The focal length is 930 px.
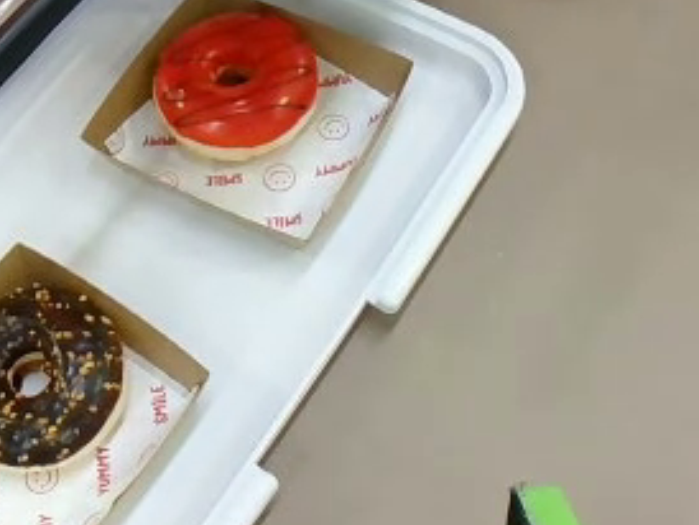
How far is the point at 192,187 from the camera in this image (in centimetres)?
50.2

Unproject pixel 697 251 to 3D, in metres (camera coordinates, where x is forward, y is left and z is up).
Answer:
(0.497, -0.197, 0.006)

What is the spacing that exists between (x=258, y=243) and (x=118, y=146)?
0.101 m

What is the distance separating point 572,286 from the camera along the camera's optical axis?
487 mm

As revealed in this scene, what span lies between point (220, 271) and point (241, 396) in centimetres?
7.0

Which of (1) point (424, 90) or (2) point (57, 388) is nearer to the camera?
(2) point (57, 388)

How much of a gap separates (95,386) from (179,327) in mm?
60

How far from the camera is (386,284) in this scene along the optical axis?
0.457 meters

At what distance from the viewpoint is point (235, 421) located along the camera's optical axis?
0.444m

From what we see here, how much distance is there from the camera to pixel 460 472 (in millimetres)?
444

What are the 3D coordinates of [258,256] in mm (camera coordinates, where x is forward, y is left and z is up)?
(485, 47, 3)

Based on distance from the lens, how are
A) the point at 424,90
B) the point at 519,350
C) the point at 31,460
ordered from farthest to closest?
the point at 424,90
the point at 519,350
the point at 31,460

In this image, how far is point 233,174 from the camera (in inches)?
19.88

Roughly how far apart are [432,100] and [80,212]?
211mm

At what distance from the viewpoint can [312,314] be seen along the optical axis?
47.1 cm

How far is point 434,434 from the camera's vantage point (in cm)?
45.1

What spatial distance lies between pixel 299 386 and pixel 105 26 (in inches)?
10.58

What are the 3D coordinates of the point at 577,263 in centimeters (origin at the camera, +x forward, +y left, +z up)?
(49.3, -12.5, -0.1)

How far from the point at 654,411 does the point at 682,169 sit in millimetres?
149

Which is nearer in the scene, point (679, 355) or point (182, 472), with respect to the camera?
point (182, 472)

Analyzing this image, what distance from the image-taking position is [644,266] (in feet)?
1.617

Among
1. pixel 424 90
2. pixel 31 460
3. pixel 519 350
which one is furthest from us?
pixel 424 90

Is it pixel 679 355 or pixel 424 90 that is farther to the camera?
pixel 424 90
